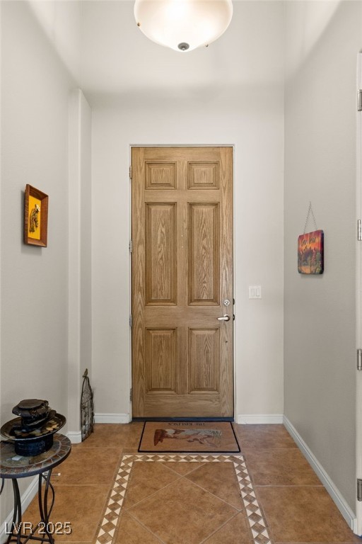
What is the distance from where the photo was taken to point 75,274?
2.52 metres

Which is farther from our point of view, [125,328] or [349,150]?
[125,328]

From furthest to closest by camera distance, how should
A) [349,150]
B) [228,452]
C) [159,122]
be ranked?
[159,122] > [228,452] > [349,150]

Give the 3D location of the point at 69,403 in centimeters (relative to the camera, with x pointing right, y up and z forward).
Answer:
(-83, -97, 252)

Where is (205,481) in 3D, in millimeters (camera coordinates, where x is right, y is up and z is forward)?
(146, -1248, 2025)

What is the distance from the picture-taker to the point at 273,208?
2.81 meters

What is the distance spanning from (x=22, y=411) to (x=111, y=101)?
2366mm

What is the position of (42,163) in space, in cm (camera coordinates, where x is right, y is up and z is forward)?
(-83, 65, 202)

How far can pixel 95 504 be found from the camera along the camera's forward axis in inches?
72.1

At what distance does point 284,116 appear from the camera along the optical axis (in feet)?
9.10

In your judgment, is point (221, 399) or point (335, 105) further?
point (221, 399)

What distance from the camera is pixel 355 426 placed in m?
1.64

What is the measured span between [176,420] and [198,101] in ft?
8.60

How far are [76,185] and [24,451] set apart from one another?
1790 mm

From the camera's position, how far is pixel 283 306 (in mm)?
2826

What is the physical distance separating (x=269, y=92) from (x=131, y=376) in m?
2.58

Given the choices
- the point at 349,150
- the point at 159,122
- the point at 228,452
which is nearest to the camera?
the point at 349,150

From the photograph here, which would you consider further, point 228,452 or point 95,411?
point 95,411

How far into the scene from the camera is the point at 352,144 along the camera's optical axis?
1678mm

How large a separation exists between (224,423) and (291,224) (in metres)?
1.70

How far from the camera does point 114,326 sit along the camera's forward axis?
9.27ft

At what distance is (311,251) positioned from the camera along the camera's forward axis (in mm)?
2135

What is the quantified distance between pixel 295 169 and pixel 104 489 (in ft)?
8.04
